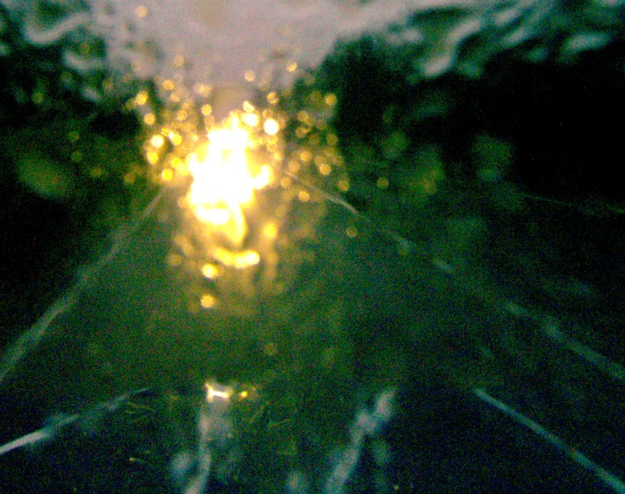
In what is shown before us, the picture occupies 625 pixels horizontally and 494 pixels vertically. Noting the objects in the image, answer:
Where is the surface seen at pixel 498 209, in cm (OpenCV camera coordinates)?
(343, -76, 1029)

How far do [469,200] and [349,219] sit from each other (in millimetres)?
3253

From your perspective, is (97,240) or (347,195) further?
(347,195)

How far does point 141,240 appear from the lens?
7.62m

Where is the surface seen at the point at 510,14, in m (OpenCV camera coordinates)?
(12.44, -14.49, 31.85)

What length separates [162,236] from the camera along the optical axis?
25.7 feet

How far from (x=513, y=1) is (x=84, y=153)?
27909 millimetres

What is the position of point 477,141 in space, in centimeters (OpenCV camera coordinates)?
(943, -613, 3068)

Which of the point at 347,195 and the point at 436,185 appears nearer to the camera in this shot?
the point at 347,195

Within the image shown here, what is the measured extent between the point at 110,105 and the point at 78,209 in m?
20.4

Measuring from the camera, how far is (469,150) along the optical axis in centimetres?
3007

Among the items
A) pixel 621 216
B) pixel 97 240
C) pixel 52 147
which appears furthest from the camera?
pixel 52 147

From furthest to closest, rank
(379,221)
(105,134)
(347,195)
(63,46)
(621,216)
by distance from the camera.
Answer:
1. (63,46)
2. (105,134)
3. (347,195)
4. (621,216)
5. (379,221)

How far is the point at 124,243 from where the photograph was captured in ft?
24.4

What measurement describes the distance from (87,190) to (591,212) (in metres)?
11.1

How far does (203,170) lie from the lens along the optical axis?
9.07 ft

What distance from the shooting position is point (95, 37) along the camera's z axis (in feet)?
112

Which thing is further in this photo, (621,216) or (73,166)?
(73,166)

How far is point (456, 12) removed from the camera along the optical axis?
42460mm

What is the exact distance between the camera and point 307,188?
13.7 meters

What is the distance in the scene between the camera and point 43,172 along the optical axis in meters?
12.0

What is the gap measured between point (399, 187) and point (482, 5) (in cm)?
2866

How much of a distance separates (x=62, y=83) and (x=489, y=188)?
38.2 m
